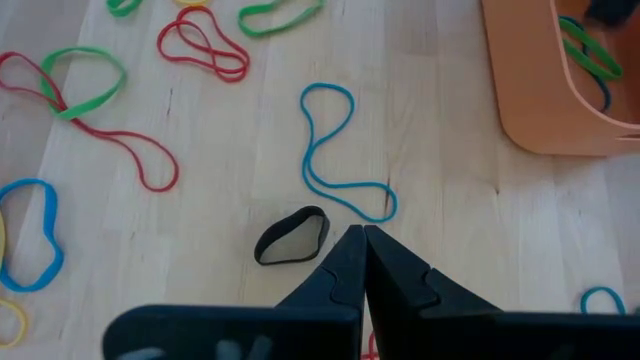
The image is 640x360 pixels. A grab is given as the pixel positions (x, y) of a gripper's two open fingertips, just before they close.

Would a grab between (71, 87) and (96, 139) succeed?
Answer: Yes

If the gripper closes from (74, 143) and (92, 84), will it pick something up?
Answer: No

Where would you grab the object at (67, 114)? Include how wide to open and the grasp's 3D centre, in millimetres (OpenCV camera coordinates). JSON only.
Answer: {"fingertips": [[81, 99], [93, 124]], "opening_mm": 21, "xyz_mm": [-164, -50, 223]}

